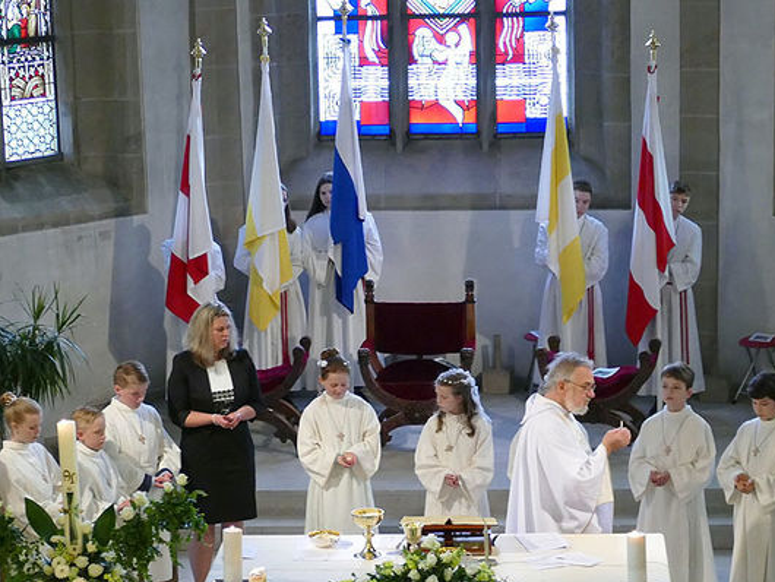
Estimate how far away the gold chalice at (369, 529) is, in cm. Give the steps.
Edge pixels: (367, 507), (367, 560)
True span ≈ 23.9 cm
Span in pixels = 560 − 507 = 53 px
Focal length ≈ 1880 px
Distance from the camera = focal length × true span ÷ span in pixels = 1880 × 23.9 ÷ 53 = 847.8 cm
